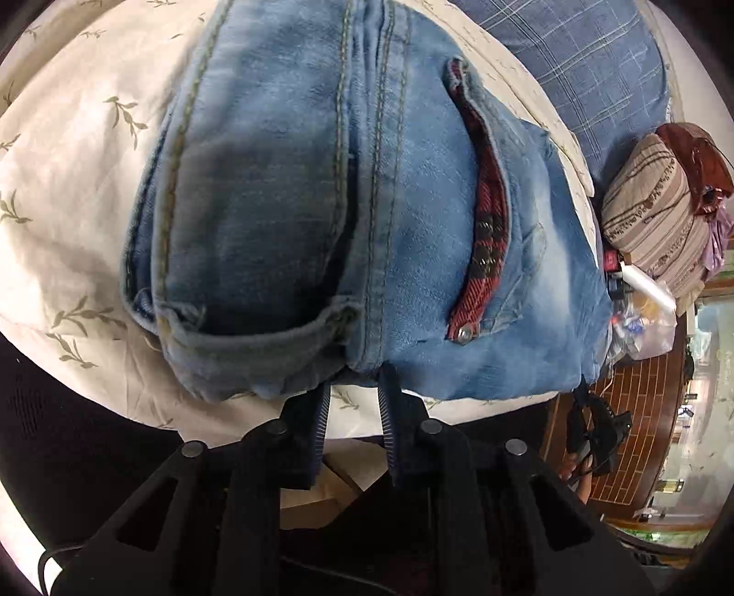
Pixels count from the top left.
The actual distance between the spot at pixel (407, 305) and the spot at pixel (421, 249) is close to 19 millimeters.
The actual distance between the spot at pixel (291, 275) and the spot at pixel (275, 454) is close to 50 millimeters.
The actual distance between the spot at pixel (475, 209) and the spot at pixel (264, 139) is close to 76 millimeters.
